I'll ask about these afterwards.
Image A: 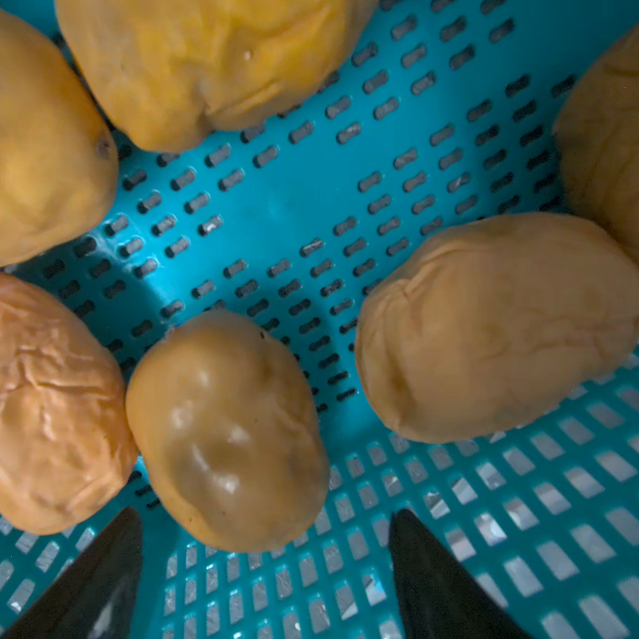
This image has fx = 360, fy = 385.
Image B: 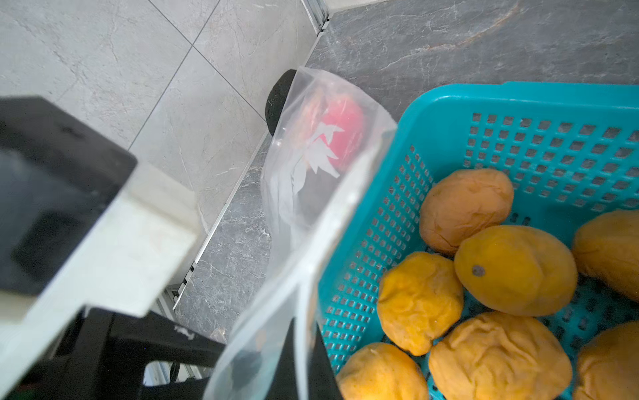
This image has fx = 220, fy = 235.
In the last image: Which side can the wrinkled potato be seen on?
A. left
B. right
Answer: B
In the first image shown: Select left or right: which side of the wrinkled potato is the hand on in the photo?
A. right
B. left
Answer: A
